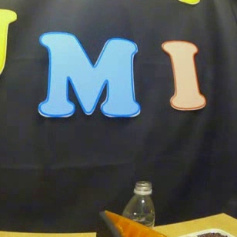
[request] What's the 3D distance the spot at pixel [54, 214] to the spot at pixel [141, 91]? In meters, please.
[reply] About 0.546 meters
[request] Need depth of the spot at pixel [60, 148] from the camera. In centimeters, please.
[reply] About 74.4 centimeters
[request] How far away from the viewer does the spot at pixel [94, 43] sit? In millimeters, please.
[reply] About 817 millimeters
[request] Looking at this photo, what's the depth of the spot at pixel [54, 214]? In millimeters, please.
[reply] About 723 millimeters
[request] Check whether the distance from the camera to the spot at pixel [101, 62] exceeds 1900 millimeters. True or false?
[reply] False
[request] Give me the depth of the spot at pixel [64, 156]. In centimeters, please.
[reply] About 74.7 centimeters
